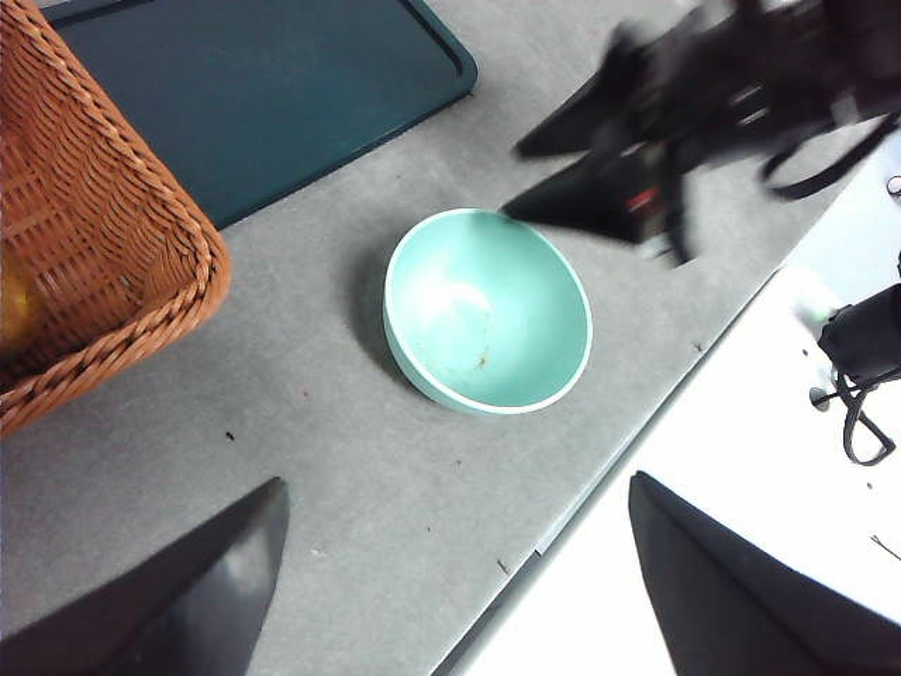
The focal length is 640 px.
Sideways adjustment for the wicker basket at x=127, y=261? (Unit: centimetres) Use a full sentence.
Laterally, the wicker basket lies away from the gripper tips by 16.6cm to the left.
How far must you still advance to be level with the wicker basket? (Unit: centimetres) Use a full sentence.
The fingertips would draw level with the wicker basket after a forward move of 20.6cm.
